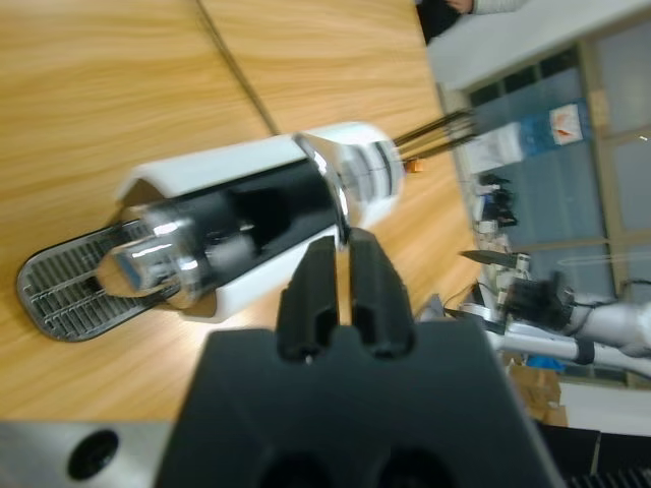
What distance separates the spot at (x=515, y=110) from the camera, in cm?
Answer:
210.0 cm
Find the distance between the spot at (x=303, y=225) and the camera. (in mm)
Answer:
195 mm
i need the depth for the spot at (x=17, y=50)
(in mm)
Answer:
247 mm
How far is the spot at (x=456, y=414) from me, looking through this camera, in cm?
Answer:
4.4 cm
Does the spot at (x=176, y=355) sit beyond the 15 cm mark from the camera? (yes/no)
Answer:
yes
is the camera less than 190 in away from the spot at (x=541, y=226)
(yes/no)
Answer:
yes
